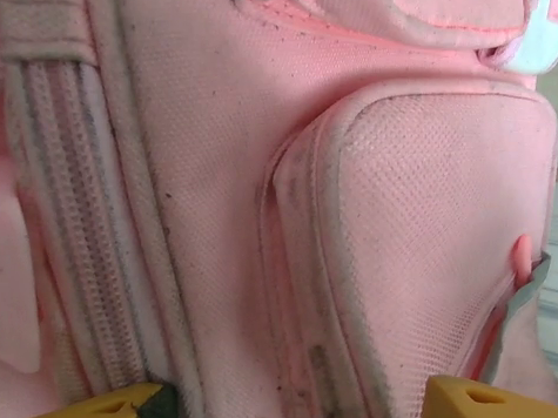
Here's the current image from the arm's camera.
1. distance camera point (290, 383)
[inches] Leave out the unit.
4.0
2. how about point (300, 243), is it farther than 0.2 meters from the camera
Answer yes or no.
no
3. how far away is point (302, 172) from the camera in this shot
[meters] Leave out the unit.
0.089
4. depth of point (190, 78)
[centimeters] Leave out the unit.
8.1
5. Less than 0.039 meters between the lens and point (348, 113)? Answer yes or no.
no
